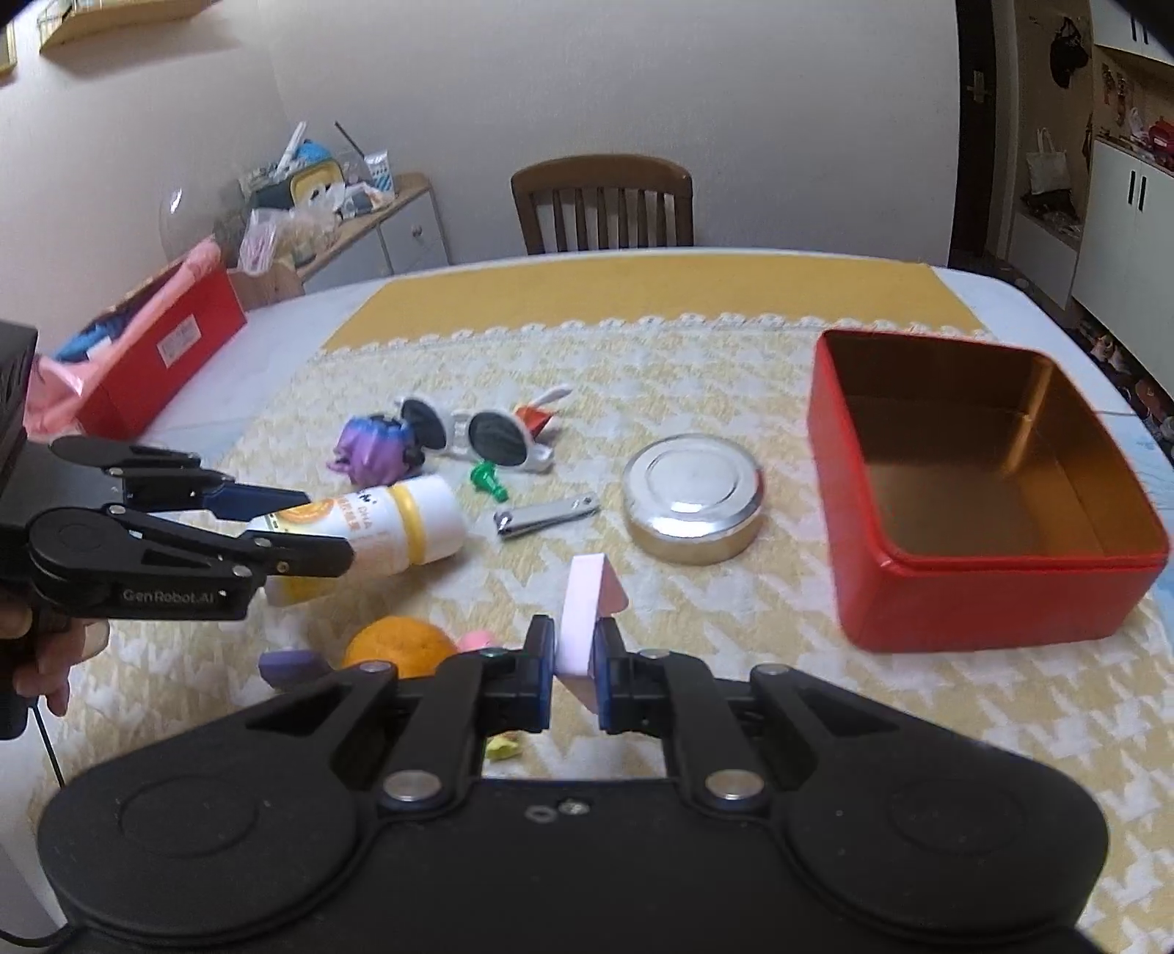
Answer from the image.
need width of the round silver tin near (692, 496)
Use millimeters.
70
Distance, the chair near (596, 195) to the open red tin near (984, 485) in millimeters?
1074
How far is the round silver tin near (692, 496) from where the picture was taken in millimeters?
268
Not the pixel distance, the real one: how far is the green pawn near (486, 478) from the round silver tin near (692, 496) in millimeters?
124
